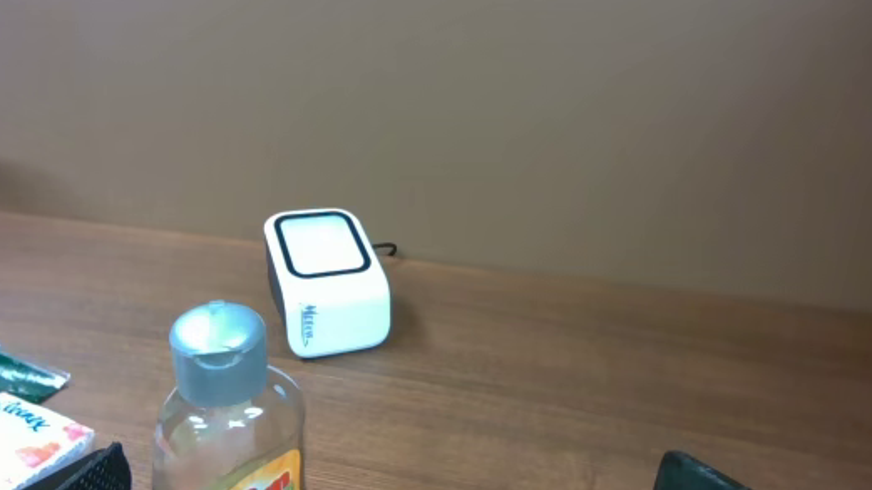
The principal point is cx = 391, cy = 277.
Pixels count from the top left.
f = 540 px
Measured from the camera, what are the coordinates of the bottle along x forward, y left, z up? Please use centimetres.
(18.8, 5.7, -6.7)
